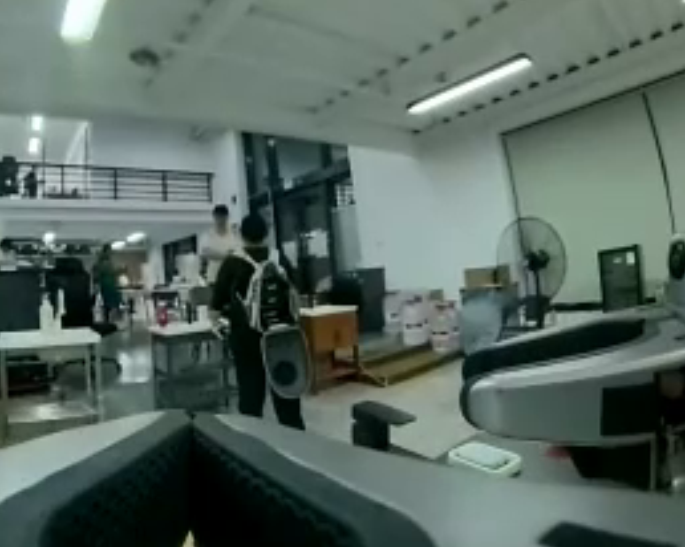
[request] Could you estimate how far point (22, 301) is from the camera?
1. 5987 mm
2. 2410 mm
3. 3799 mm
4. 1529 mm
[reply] 2
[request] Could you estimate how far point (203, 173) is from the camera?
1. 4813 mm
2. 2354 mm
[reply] 1
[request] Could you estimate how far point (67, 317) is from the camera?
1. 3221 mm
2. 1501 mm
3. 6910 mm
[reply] 1
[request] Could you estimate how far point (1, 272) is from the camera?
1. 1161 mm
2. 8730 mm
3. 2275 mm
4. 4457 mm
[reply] 3
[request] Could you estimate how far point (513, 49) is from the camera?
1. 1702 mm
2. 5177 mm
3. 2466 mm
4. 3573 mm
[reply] 4
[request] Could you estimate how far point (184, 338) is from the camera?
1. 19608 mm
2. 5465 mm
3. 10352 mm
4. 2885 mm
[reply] 4
